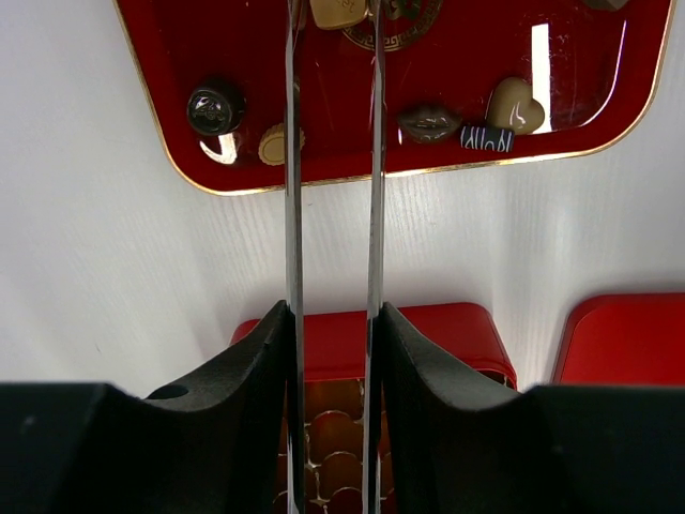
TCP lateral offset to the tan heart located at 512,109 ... Right: 0.087 m
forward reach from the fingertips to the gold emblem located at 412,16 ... 0.132 m
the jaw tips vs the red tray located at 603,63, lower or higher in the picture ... Lower
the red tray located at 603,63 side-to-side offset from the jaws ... Right: 0.131 m
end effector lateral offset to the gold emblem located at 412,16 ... Right: 0.037 m
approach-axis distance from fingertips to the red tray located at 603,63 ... 0.120 m
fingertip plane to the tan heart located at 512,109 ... 0.105 m
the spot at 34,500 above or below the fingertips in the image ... Below
